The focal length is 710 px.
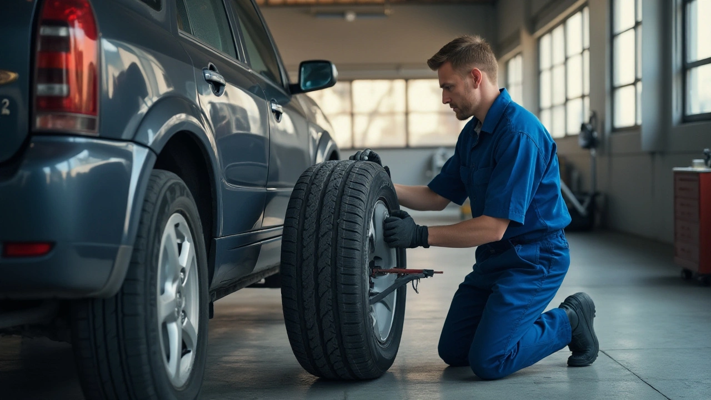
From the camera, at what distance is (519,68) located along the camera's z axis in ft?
50.0

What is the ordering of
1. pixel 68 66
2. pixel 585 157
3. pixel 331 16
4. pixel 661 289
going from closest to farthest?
pixel 68 66 → pixel 661 289 → pixel 585 157 → pixel 331 16

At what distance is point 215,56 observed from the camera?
89.5 inches

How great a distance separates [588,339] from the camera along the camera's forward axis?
2.67 meters

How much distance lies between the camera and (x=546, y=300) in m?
2.62

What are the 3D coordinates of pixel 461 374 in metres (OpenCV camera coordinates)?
(0.39, 0.65, 2.63)

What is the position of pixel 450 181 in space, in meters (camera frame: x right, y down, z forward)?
(0.41, -0.08, 3.05)

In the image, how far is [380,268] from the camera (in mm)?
2598

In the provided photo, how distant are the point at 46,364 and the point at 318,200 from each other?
1.34 m

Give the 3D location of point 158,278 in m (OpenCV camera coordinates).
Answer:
(-0.45, 0.18, 1.63)

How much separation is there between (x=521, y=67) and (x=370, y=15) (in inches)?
148

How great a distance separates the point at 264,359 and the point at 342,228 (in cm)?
88

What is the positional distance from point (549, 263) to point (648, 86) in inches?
224

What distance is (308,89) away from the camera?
3264 mm

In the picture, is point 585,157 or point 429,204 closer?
point 429,204

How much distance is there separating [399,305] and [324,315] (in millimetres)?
585

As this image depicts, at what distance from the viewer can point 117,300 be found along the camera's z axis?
1.54 meters

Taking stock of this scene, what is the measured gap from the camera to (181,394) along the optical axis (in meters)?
1.78

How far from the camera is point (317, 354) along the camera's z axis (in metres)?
2.33

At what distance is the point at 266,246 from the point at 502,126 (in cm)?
98

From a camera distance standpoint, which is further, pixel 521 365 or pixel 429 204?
pixel 429 204

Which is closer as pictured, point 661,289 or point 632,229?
point 661,289

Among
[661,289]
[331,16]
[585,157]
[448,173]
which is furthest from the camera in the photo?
[331,16]
